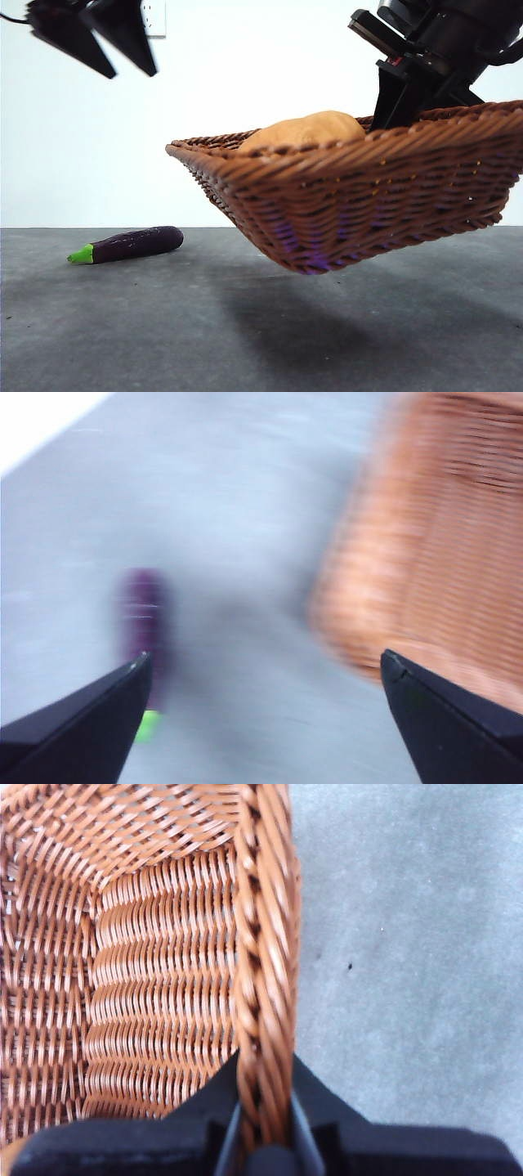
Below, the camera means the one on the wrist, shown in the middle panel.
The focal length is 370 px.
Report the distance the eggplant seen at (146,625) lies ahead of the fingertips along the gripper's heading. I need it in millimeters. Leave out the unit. 207
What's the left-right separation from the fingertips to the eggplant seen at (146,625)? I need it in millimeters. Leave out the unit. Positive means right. -117
